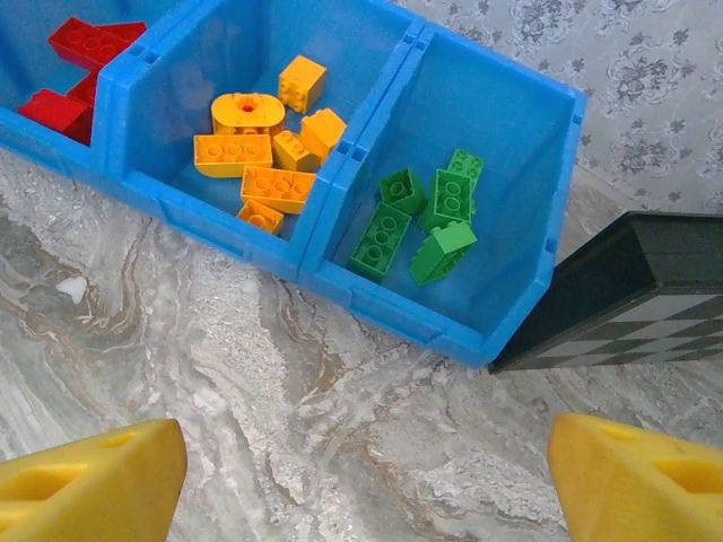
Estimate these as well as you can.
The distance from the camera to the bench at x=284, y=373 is 330 millimeters.
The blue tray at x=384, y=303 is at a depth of 314 millimeters.
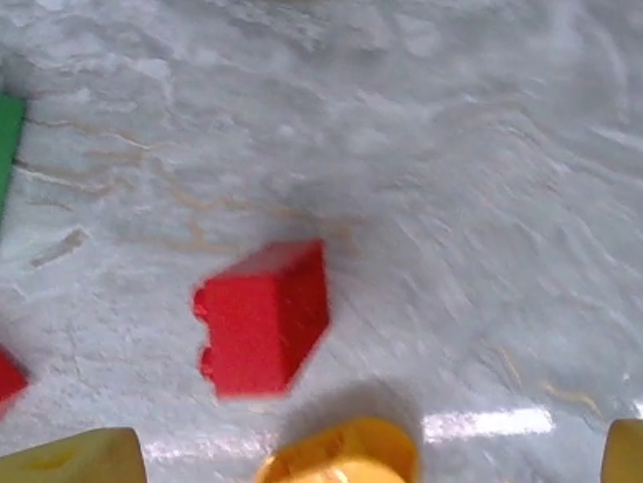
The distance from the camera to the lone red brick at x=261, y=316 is 162 millimeters.
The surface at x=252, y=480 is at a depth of 240 millimeters.
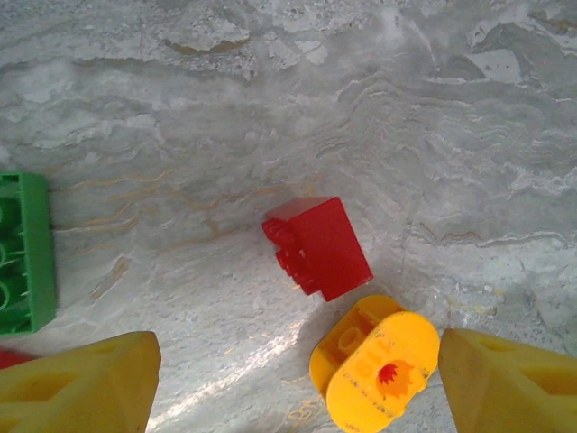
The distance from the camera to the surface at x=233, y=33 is 171 millimeters.
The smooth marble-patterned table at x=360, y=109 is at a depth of 186 millimeters.
